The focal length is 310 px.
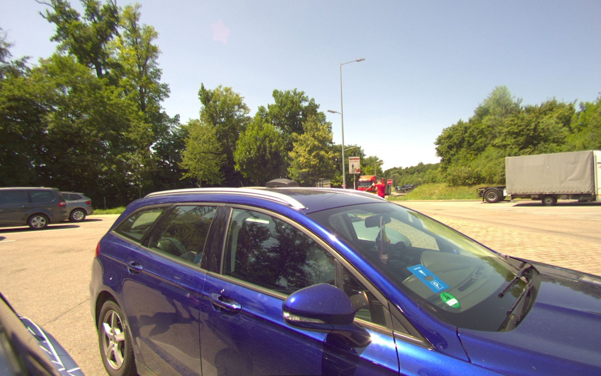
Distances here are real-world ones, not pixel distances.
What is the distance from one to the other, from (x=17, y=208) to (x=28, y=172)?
1193 centimetres

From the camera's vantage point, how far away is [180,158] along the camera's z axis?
38055mm

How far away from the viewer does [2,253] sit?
7.91 m

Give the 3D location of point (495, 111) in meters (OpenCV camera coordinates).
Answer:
(27.09, -9.94, 42.44)

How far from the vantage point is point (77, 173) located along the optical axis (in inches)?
1095

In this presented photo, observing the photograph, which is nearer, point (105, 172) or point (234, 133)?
point (105, 172)

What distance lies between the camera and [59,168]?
23357 mm

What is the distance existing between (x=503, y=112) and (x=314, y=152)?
111 feet

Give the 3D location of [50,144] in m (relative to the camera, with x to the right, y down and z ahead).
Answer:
(-18.98, -3.21, 24.15)

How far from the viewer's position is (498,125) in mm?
44919

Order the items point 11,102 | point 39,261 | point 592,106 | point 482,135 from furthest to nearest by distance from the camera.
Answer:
point 482,135, point 592,106, point 11,102, point 39,261

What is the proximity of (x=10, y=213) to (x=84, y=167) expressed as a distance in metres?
14.2

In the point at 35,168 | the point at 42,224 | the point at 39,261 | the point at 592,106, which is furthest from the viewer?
the point at 592,106

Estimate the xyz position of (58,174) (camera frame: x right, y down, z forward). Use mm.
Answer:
(-18405, -976, 24220)

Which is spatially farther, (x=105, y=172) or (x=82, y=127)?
(x=82, y=127)

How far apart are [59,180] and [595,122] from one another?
51.3 meters

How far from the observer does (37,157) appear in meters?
23.4

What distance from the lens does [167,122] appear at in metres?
42.5

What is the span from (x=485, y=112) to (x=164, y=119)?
47.5 metres

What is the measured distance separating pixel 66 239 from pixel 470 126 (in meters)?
51.2

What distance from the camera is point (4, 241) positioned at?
32.3 feet

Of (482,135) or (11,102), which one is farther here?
(482,135)

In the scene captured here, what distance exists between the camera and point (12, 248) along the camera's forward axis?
8.44 metres
